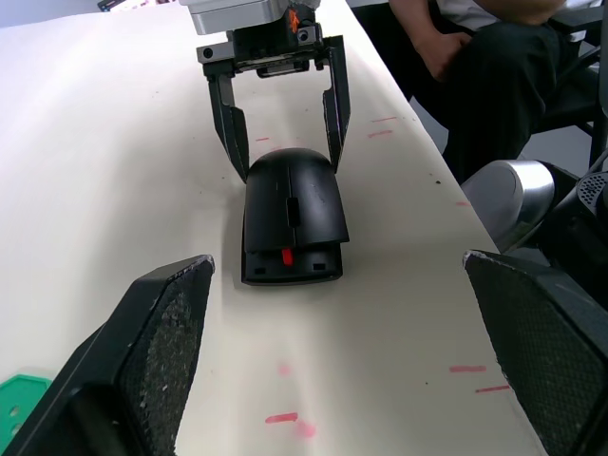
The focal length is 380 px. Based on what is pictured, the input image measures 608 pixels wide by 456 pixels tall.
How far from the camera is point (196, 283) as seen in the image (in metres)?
0.09

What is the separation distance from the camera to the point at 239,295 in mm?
223

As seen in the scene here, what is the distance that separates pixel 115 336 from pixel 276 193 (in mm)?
166

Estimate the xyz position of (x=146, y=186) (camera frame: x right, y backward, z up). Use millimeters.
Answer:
(-130, -306, 34)

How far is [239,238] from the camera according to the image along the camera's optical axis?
252mm

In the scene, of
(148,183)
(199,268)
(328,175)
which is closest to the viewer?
(199,268)

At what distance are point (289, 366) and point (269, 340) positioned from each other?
0.062 ft

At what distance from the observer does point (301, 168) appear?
23.1 cm

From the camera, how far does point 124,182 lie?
31.5 centimetres

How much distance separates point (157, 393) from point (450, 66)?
1.00 m

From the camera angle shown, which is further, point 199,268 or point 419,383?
point 419,383

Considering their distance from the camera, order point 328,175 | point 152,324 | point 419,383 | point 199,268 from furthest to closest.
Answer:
1. point 328,175
2. point 419,383
3. point 199,268
4. point 152,324

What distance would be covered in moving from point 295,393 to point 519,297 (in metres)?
0.13

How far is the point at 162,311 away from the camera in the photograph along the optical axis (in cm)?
6.9

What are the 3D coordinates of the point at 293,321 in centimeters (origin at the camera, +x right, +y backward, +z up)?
(-0.6, -20.6, -5.2)

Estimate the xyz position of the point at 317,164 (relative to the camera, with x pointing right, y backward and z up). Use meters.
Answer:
(0.008, -0.237, 0.040)

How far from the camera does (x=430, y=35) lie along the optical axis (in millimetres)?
901

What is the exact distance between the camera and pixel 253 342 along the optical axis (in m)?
0.20

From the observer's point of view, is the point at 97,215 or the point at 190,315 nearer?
the point at 190,315

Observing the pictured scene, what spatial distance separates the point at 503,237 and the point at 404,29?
28.28 inches

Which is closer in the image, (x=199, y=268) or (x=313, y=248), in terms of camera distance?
(x=199, y=268)

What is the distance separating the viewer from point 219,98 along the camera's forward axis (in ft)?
0.76

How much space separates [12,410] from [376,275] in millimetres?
203
